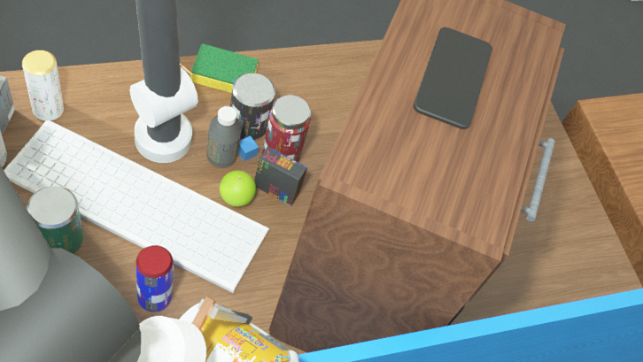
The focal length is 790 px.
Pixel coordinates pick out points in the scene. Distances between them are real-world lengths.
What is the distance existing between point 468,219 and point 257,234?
0.522 meters

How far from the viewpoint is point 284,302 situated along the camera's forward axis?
1.122 metres

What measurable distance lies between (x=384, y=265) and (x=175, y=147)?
21.65 inches

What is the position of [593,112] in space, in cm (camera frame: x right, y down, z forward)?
(56.2, -14.1, 163.6)

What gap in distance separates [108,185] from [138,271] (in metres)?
0.245

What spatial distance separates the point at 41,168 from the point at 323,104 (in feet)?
1.732

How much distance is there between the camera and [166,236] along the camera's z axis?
1.284 meters

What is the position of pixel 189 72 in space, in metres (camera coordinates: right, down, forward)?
(-0.249, -0.206, 1.484)

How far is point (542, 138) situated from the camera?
1558 millimetres

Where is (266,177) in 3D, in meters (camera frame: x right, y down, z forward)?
(-0.095, -0.006, 1.341)

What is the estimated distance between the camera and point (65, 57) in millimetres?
2427

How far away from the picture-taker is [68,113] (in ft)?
4.569

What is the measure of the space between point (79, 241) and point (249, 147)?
33.5 centimetres

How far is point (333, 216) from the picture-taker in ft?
2.946

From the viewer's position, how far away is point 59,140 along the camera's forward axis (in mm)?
1345

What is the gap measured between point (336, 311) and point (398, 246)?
0.223m

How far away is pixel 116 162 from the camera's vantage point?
133.8 centimetres

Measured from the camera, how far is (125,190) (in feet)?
4.306
